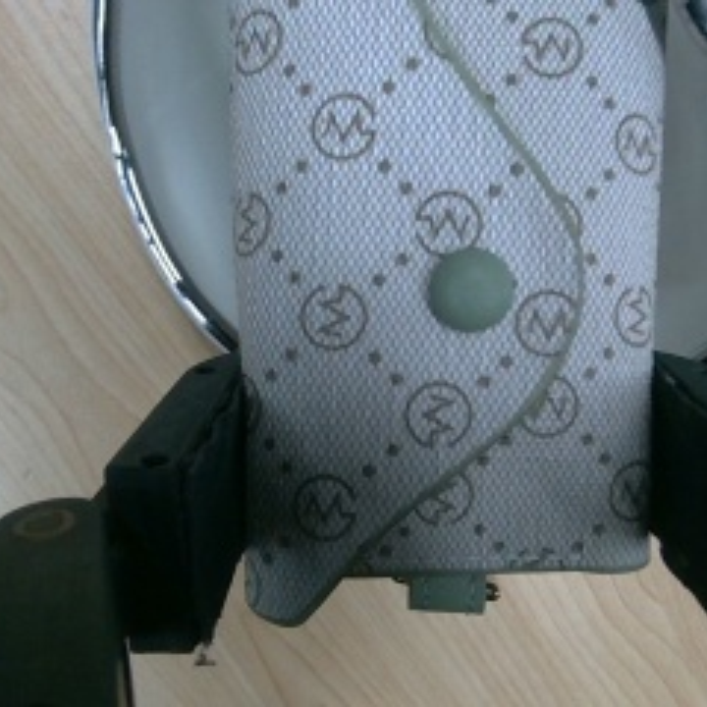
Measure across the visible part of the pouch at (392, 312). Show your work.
Actual size ≈ 5.5 cm
Opposite edges: (240, 312), (652, 312)
Apparent size = 652 - 240 = 412 px
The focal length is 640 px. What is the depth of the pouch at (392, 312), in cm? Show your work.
Depth = focal length · actual size / apparent size = 640 · 5.5 / 412 = 8.5 cm
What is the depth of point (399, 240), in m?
0.081
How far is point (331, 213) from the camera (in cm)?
8.1
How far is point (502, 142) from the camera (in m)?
0.080
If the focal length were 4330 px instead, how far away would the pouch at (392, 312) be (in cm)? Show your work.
Depth = focal length · actual size / apparent size = 4330 · 5.5 / 412 = 57.8 cm
